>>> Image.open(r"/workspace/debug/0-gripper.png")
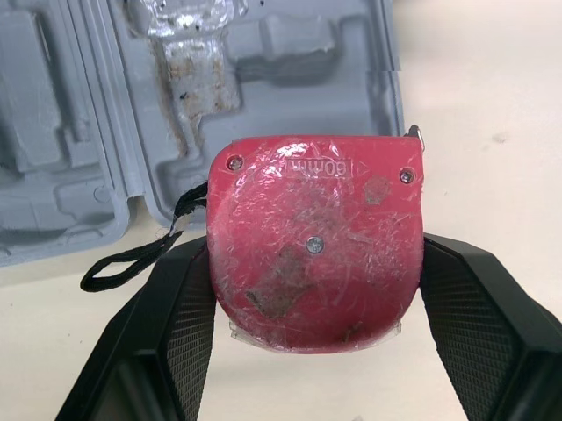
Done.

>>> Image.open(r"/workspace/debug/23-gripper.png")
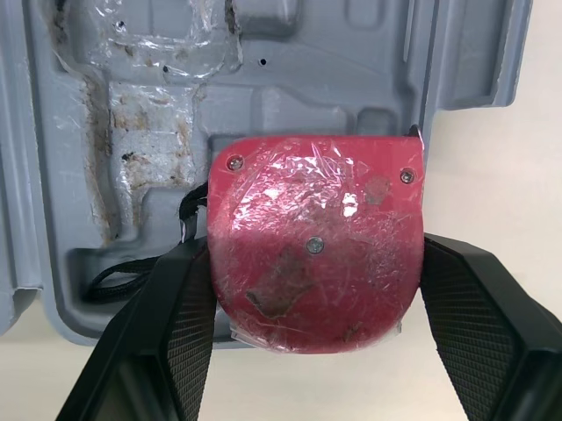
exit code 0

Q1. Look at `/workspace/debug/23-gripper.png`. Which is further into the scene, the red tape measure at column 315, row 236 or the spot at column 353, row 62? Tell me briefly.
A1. The spot at column 353, row 62, I'd say.

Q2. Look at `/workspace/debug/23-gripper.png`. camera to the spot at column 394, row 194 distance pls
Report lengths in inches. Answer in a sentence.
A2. I'd say 3.5 inches.

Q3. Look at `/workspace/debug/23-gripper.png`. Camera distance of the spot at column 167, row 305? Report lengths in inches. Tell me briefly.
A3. Looks like 2.6 inches.

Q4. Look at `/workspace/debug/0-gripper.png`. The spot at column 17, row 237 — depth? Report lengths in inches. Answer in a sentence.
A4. I'd estimate 6.5 inches.

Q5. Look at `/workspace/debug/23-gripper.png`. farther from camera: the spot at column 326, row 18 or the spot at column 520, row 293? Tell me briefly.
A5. Probably the spot at column 326, row 18.

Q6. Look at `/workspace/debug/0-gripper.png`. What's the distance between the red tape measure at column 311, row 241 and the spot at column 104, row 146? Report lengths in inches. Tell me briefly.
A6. About 4.9 inches.

